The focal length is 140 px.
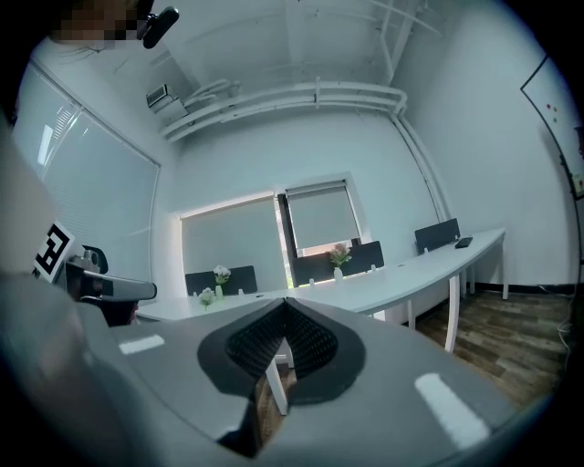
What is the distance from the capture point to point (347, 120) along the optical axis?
1457 mm

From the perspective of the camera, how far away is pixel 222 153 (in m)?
1.494

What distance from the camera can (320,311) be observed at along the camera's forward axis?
0.080m

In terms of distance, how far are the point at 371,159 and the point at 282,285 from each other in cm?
168.2

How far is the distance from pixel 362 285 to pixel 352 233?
2.352 feet

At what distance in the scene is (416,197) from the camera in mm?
1224

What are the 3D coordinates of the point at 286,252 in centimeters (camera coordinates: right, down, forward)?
(-5.1, 22.2, 142.5)

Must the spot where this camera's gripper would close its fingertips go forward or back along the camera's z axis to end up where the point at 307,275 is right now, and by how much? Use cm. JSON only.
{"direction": "forward", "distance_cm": 98.5}

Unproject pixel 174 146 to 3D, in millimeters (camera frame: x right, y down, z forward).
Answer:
(-1674, -1222, 1441)

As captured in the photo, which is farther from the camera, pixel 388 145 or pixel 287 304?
pixel 388 145

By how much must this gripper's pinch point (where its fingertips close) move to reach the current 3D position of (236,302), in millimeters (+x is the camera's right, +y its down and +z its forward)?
(-398, 482, 818)

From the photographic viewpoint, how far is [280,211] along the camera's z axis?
4.985ft

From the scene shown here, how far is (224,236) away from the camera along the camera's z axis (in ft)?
4.627

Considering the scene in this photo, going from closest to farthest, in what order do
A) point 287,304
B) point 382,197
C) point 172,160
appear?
point 287,304
point 382,197
point 172,160

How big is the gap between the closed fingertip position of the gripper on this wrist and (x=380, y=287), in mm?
775

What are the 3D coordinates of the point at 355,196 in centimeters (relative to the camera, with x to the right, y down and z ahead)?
(66.4, -35.6, 132.0)

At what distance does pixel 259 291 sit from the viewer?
4.201 ft

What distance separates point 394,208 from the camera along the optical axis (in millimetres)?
1217

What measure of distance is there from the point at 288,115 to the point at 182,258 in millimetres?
2301

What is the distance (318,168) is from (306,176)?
0.169m

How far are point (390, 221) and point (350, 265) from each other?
2.091 ft

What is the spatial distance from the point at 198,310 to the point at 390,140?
103.50 inches

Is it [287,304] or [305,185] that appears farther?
[305,185]

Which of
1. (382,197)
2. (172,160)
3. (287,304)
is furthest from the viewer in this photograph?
(172,160)

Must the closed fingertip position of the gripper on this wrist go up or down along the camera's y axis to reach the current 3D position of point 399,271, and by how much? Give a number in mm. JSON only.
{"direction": "down", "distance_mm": 236}

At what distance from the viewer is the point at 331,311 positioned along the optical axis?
78mm

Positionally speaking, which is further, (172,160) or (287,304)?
(172,160)
